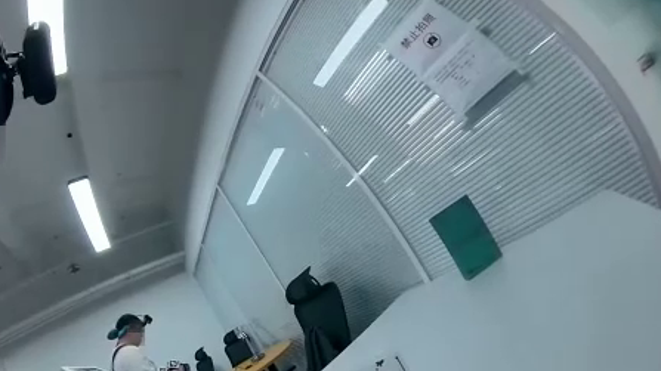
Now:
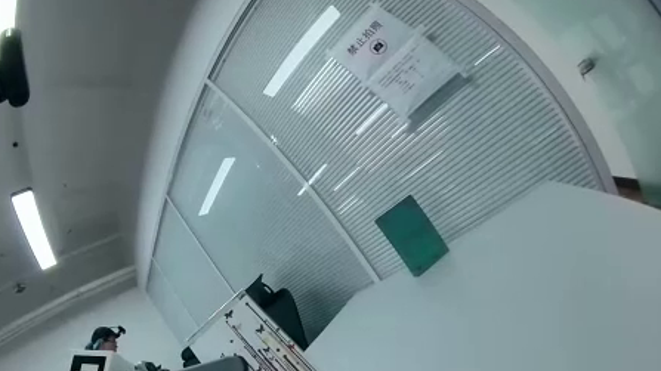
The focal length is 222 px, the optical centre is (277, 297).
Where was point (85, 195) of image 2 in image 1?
[136, 184]
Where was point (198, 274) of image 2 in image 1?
[246, 262]
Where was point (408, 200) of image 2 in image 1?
[464, 200]
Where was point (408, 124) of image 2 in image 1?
[465, 122]
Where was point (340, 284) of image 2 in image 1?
[389, 279]
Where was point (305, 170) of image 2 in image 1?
[355, 161]
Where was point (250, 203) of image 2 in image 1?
[300, 194]
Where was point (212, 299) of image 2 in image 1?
[258, 287]
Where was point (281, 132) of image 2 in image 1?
[332, 122]
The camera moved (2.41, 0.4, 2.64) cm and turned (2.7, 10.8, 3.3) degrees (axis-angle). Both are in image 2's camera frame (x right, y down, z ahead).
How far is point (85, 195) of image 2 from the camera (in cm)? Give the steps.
Same point in image 1: (136, 184)
Lens distortion: too large to triangulate
Depth by eye ~ 240.4 cm
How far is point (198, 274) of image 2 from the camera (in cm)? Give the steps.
Same point in image 1: (246, 262)
Lens distortion: small
Without the rotation = (246, 262) rotated by (-2.7, -10.8, -3.3) degrees = (200, 274)
Shift in x = 200 - 198 = 2 px, too small to triangulate
Depth by eye ~ 224.2 cm
